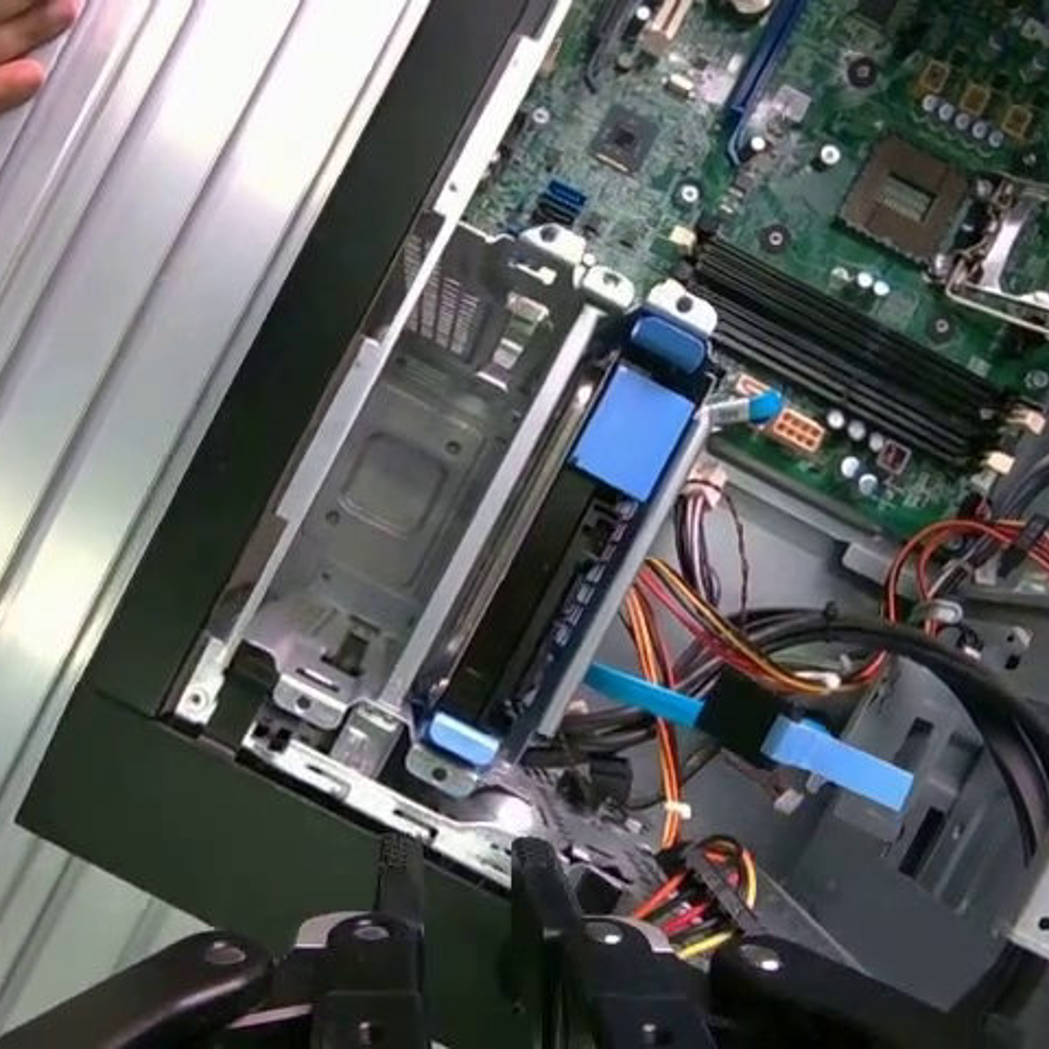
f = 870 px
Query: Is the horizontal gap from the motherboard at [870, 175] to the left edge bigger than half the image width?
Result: yes
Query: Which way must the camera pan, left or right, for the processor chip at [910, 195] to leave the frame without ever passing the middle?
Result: left
